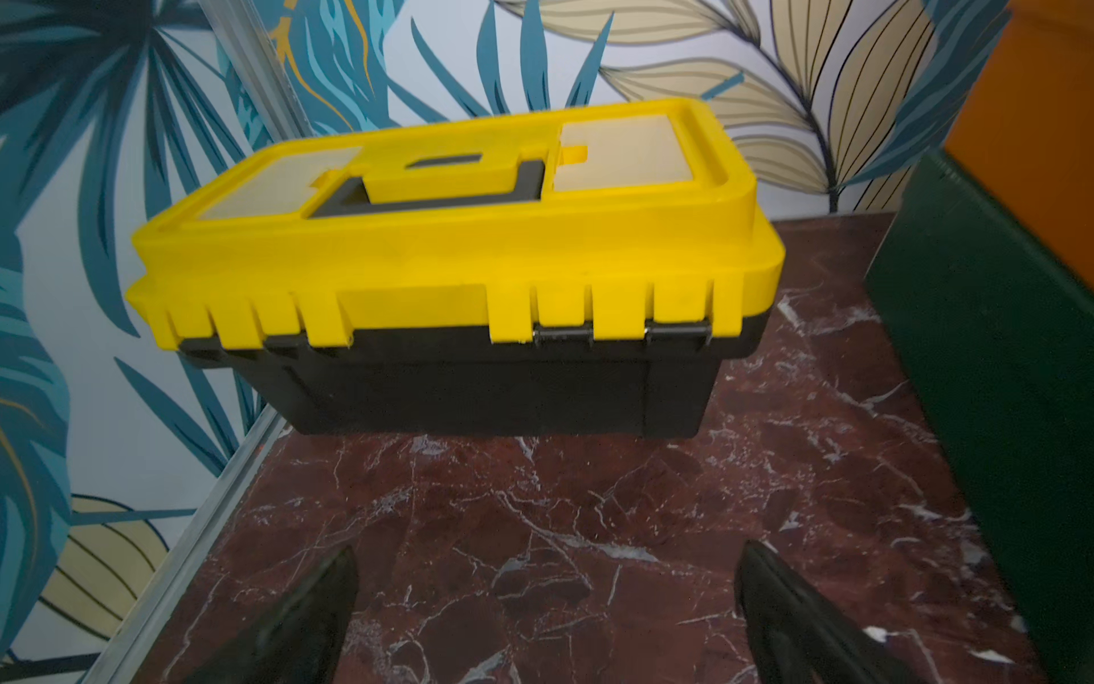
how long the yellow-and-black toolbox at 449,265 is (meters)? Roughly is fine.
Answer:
roughly 0.34 meters
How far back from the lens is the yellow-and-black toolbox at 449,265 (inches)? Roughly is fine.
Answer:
roughly 7 inches
